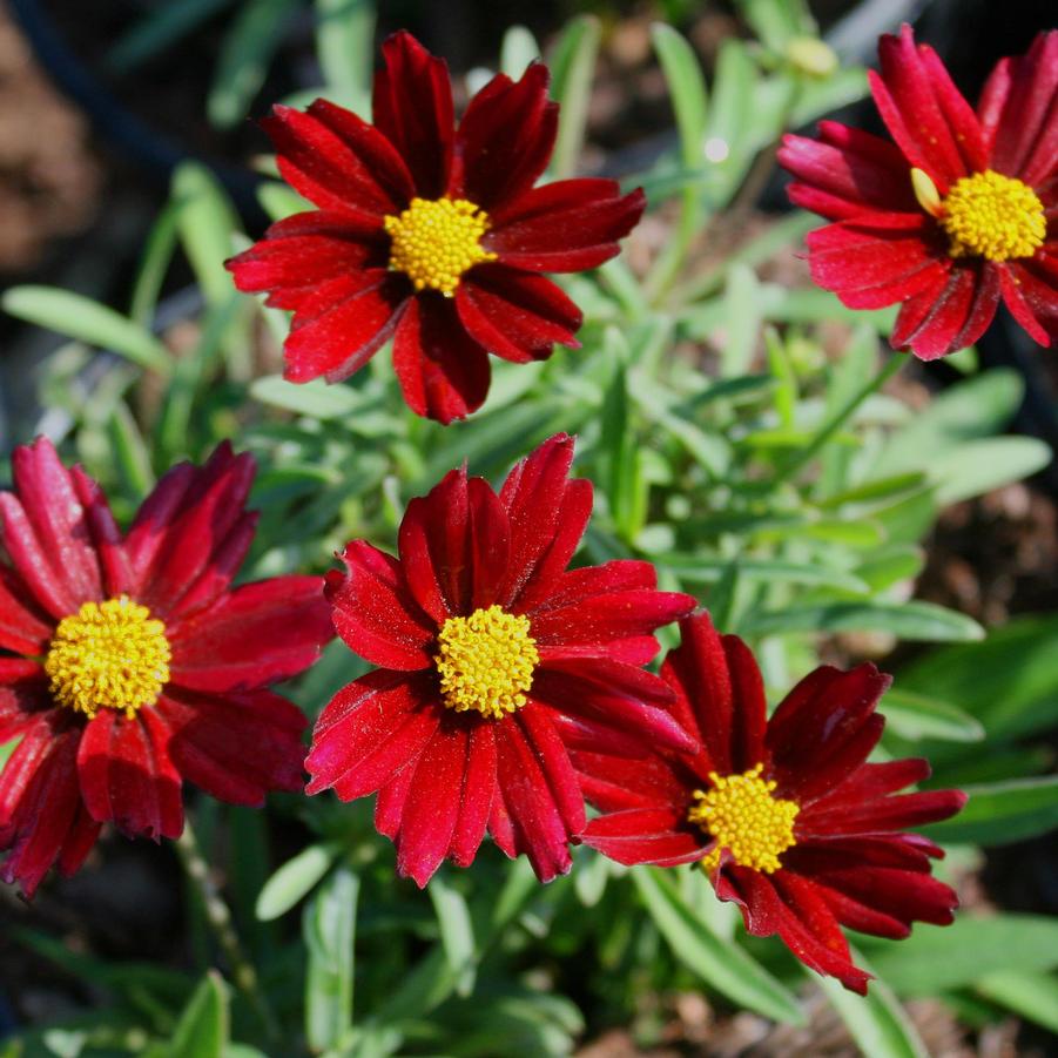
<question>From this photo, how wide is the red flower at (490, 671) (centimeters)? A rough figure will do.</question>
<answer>4 centimeters or so.</answer>
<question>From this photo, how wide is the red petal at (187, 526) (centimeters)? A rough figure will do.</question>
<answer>1 centimeter or so.</answer>
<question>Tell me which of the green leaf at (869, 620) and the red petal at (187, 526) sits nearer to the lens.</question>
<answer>Going with the red petal.</answer>
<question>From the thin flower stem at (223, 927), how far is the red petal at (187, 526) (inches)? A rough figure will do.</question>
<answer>Around 2 inches.</answer>
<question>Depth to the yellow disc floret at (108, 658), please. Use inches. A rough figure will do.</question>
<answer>I'd say 8 inches.</answer>
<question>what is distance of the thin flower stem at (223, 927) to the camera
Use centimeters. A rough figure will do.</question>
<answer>Estimated at 23 centimeters.</answer>
